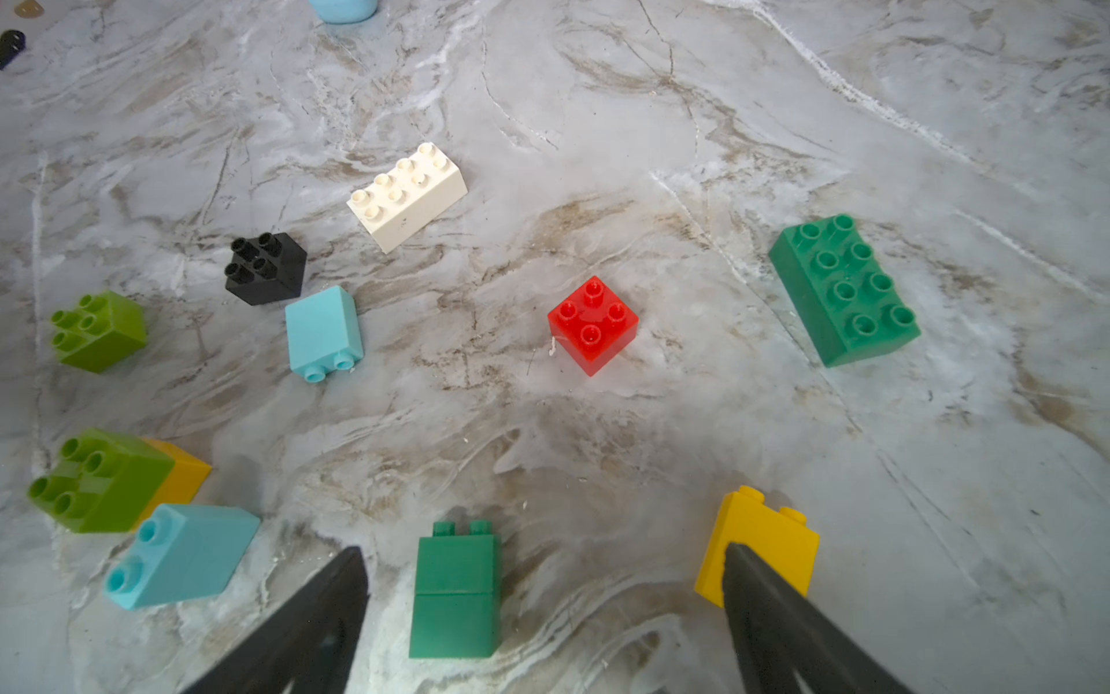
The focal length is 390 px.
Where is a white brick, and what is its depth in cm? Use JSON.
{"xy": [410, 196], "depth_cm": 23.0}
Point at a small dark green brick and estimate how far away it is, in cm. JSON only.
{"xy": [454, 592], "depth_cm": 15.1}
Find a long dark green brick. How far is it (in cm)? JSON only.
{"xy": [844, 288], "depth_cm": 17.4}
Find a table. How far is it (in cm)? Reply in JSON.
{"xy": [660, 91], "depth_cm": 26.6}
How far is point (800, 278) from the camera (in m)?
0.186
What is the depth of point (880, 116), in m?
0.236
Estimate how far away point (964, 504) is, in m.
0.156
